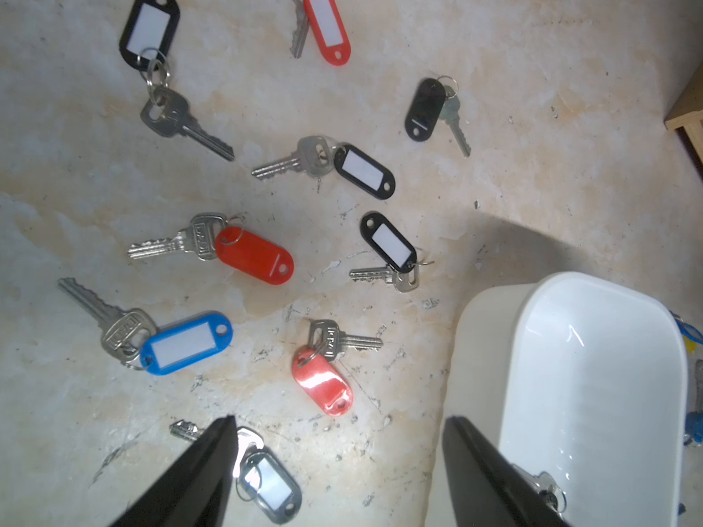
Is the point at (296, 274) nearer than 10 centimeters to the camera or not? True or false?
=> false
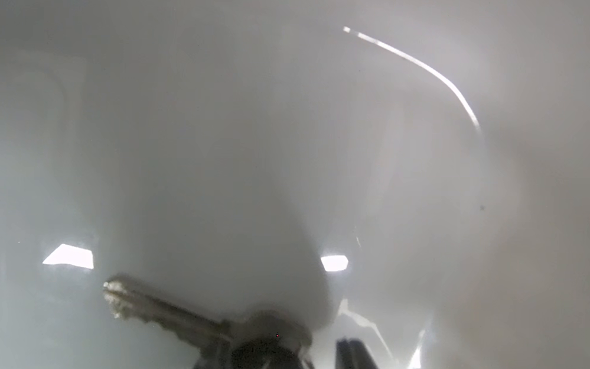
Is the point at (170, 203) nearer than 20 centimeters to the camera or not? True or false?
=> true
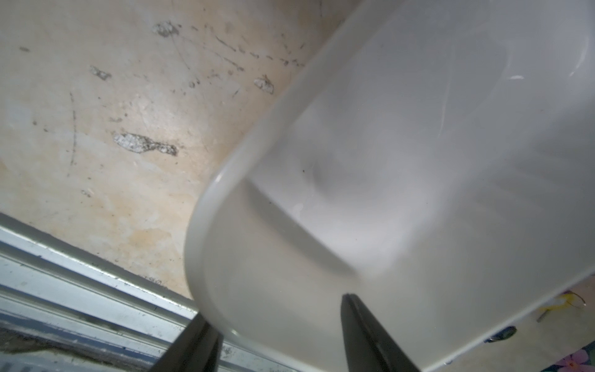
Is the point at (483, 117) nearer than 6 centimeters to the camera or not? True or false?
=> false
